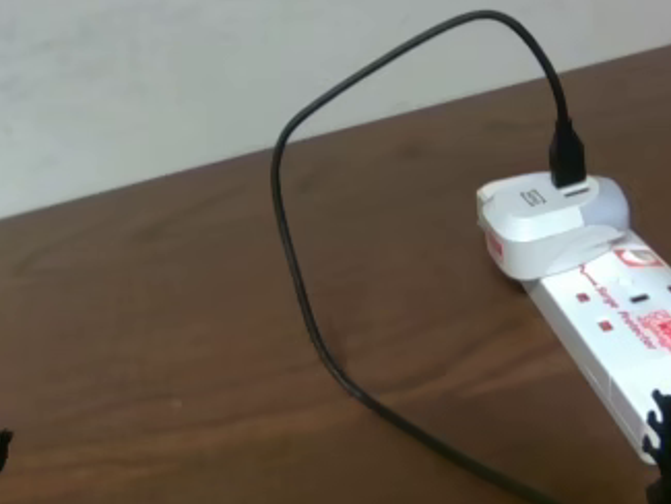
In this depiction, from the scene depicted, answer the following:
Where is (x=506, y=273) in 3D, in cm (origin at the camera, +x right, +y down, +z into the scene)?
(8.9, 1.1, 35.5)

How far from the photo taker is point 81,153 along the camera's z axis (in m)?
0.597

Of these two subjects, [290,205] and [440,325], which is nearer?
[440,325]

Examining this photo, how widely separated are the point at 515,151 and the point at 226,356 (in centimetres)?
27.0

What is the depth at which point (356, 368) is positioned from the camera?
357mm

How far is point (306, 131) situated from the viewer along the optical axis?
0.618m

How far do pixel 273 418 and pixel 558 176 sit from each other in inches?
7.54

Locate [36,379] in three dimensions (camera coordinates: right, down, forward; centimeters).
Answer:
(-18.5, 7.8, 40.9)

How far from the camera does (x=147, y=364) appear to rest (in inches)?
15.59

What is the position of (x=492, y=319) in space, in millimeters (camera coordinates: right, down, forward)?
(83, 35, 364)

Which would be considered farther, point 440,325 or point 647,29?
point 647,29

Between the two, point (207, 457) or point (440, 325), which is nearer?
point (207, 457)

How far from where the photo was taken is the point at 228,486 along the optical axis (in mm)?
311

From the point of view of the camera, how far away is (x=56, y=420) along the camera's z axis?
0.374m

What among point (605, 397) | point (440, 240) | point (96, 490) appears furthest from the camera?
point (440, 240)

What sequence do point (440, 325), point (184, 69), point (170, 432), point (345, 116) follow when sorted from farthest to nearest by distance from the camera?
point (345, 116)
point (184, 69)
point (440, 325)
point (170, 432)

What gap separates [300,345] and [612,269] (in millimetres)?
169

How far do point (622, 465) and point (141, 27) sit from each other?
0.475 m

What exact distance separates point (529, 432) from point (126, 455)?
0.643ft

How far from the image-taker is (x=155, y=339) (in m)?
0.416

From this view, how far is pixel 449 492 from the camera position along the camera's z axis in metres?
0.285

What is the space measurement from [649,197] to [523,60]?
23.5cm

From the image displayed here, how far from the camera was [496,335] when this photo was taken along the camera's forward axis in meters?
0.353
